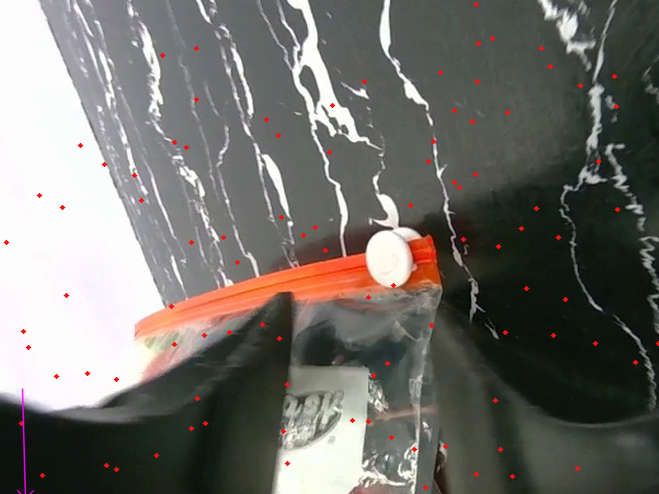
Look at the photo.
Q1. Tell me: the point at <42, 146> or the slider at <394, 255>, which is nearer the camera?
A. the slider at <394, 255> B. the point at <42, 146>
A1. A

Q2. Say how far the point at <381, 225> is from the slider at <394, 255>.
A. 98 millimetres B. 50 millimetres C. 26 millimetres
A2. C

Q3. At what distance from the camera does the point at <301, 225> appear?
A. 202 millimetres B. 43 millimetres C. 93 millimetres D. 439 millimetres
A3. A

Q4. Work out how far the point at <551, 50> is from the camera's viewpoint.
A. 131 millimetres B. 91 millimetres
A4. B

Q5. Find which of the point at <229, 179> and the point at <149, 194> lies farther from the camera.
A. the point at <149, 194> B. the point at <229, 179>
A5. A

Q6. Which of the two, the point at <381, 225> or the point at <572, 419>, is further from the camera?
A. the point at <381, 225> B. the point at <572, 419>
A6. A

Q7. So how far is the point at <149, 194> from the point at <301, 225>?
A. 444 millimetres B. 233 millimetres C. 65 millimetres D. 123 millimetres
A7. B

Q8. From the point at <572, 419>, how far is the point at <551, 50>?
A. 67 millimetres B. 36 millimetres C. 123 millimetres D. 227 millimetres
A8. A

